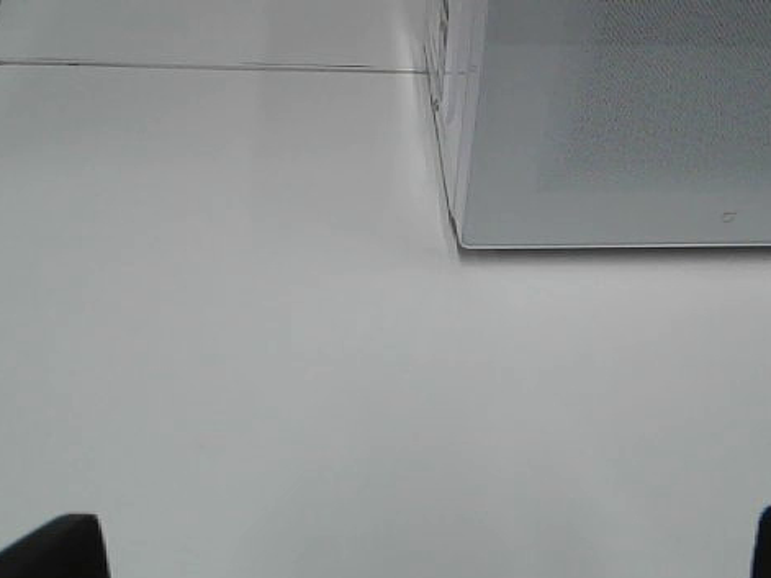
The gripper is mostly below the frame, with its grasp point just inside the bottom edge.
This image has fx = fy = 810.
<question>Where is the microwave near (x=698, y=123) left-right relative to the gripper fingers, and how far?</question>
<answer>Just about 162 mm right.</answer>
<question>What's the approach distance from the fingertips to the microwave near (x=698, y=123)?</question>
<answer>Approximately 391 mm.</answer>
